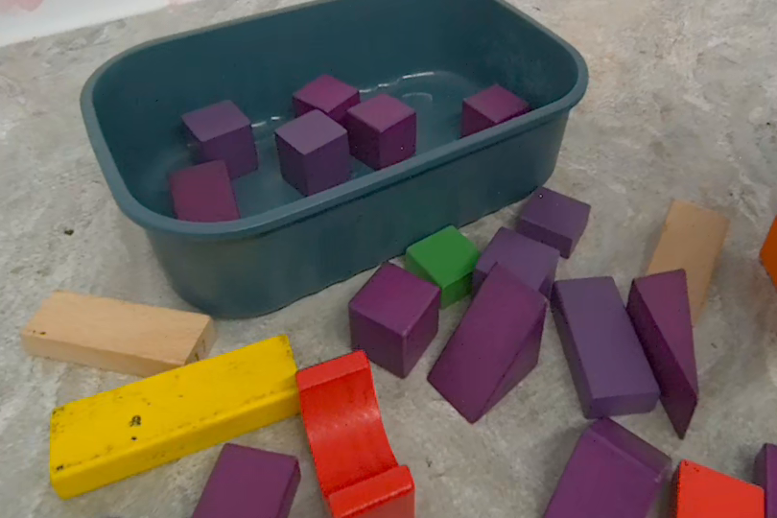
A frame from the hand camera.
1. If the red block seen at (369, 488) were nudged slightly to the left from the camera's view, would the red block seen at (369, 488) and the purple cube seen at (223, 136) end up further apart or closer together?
Closer together.
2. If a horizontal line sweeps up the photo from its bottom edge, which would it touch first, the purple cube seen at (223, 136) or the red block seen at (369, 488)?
The red block.
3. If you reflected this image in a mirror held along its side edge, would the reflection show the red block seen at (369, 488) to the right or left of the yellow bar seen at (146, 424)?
Left.
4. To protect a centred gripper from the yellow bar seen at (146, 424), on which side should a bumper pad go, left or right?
Left.
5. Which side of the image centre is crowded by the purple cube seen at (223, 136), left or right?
Left.
